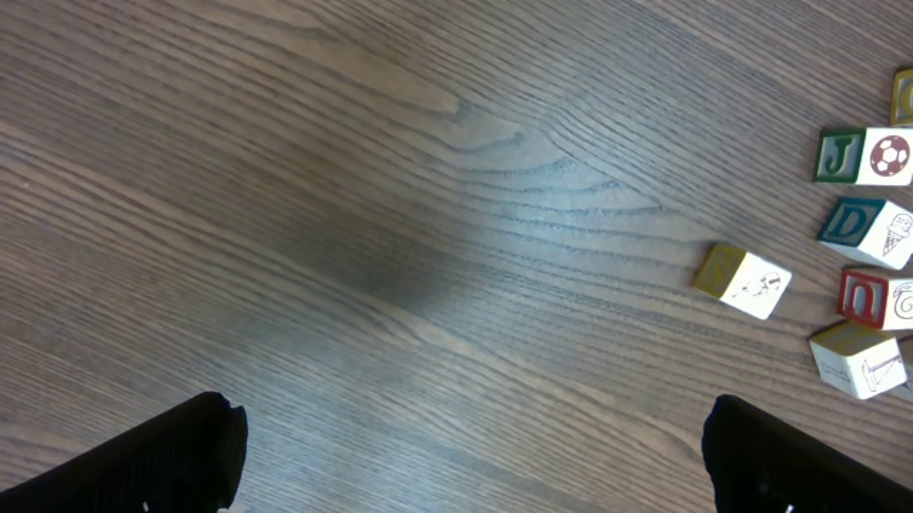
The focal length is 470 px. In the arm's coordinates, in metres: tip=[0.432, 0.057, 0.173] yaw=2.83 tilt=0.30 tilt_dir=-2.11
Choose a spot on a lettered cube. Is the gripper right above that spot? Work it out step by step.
Lettered cube: pixel (876, 289)
Going straight down, the gripper lands at: (435, 264)
Gap right in the picture ≈ 0.254 m
Gap up in the picture ≈ -0.012 m
Picture right, in the arm's axes = (cos(yaw), sin(yaw)) = (cos(2.83), sin(2.83)) = (-0.952, 0.307)
Picture up, in the arm's axes = (-sin(yaw), cos(yaw)) = (-0.307, -0.952)
Move = gap right × picture right + gap up × picture up = 0.254 × (-0.952, 0.307) + (-0.012) × (-0.307, -0.952) = (-0.238, 0.089) m
Target = tip + move = (0.432, 0.057) + (-0.238, 0.089) = (0.194, 0.146) m
Length of the move = √((-0.238)² + 0.089²) = 0.254 m
Lined up (within 0.02 m)? 0.254 ≥ 0.02, so no
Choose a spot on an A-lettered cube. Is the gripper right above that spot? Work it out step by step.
A-lettered cube: pixel (853, 349)
Going straight down, the gripper lands at: (435, 264)
Gap right in the picture ≈ 0.243 m
Gap up in the picture ≈ -0.047 m
Picture right, in the arm's axes = (cos(yaw), sin(yaw)) = (cos(2.83), sin(2.83)) = (-0.952, 0.307)
Picture up, in the arm's axes = (-sin(yaw), cos(yaw)) = (-0.307, -0.952)
Move = gap right × picture right + gap up × picture up = 0.243 × (-0.952, 0.307) + (-0.047) × (-0.307, -0.952) = (-0.217, 0.119) m
Target = tip + move = (0.432, 0.057) + (-0.217, 0.119) = (0.215, 0.176) m
Length of the move = √((-0.217)² + 0.119²) = 0.247 m
Lined up (within 0.02 m)? 0.247 ≥ 0.02, so no
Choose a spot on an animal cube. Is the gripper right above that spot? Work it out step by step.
Animal cube: pixel (739, 278)
Going straight down, the gripper lands at: (435, 264)
Gap right in the picture ≈ 0.166 m
Gap up in the picture ≈ -0.003 m
Picture right, in the arm's axes = (cos(yaw), sin(yaw)) = (cos(2.83), sin(2.83)) = (-0.952, 0.307)
Picture up, in the arm's axes = (-sin(yaw), cos(yaw)) = (-0.307, -0.952)
Move = gap right × picture right + gap up × picture up = 0.166 × (-0.952, 0.307) + (-0.003) × (-0.307, -0.952) = (-0.157, 0.054) m
Target = tip + move = (0.432, 0.057) + (-0.157, 0.054) = (0.275, 0.111) m
Length of the move = √((-0.157)² + 0.054²) = 0.166 m
Lined up (within 0.02 m)? 0.166 ≥ 0.02, so no
